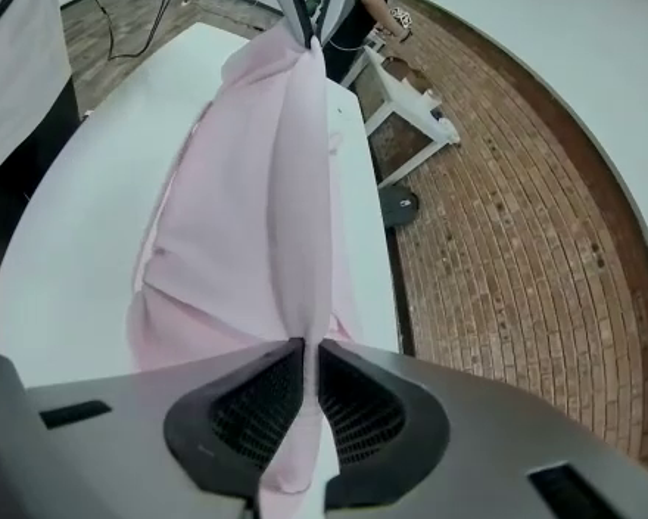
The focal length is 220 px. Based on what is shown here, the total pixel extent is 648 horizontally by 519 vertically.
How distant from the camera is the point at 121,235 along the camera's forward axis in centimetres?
20.7

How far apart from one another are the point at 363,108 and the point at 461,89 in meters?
1.220

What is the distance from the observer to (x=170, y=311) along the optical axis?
0.208m

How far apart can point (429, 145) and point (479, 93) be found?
504mm

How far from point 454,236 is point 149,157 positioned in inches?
56.76

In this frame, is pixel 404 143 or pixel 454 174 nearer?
pixel 454 174

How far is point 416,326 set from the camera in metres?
1.399

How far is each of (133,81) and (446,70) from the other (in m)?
2.023

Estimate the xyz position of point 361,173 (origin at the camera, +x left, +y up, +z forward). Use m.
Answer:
(-0.088, 0.196, 0.482)

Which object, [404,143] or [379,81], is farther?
[404,143]

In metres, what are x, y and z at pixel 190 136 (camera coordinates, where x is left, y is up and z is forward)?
(0.214, 0.194, 0.288)

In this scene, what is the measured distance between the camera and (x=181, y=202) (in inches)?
9.49

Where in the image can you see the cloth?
[277,220]

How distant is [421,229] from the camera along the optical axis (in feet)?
4.751

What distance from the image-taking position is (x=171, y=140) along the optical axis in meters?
0.272

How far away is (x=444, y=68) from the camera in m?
1.277

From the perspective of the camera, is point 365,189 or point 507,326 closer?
point 365,189

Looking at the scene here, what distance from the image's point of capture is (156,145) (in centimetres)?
25.7
